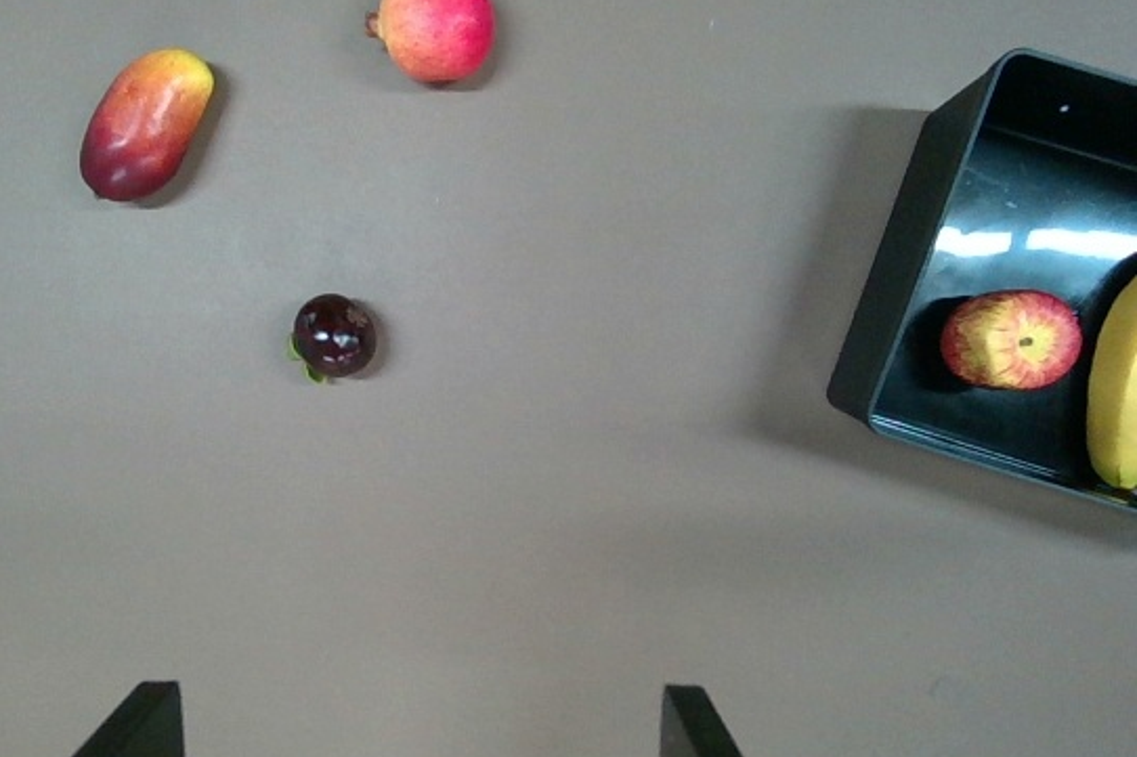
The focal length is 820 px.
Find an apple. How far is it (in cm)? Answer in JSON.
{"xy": [1007, 338], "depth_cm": 52.9}
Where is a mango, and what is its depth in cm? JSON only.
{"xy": [145, 118], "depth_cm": 56.4}
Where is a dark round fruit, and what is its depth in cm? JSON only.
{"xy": [332, 328], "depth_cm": 57.6}
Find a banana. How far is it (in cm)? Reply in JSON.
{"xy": [1106, 384], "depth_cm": 56.6}
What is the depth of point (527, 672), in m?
0.65
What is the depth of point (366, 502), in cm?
64.1
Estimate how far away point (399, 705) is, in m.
0.66
